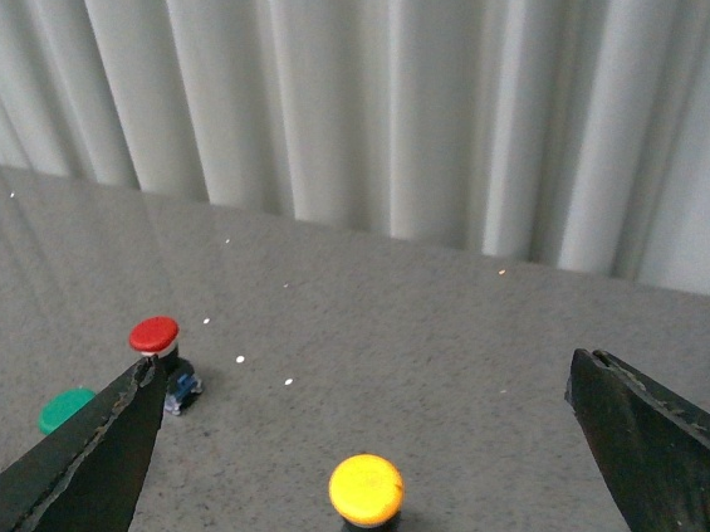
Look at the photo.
Measured across, the yellow cap at column 365, row 483 comes to 0.037m.
The depth at the yellow cap at column 365, row 483 is 0.259m.
